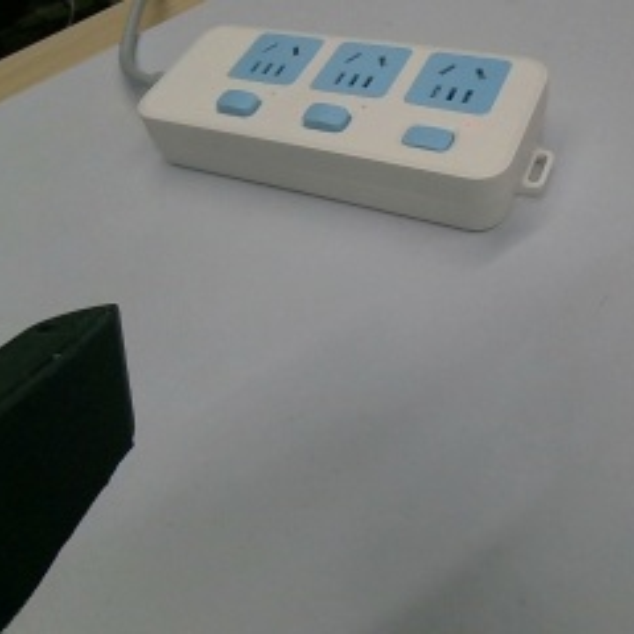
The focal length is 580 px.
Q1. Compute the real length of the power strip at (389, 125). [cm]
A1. 17.2 centimetres.

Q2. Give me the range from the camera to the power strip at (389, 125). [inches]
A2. 8.5 inches.

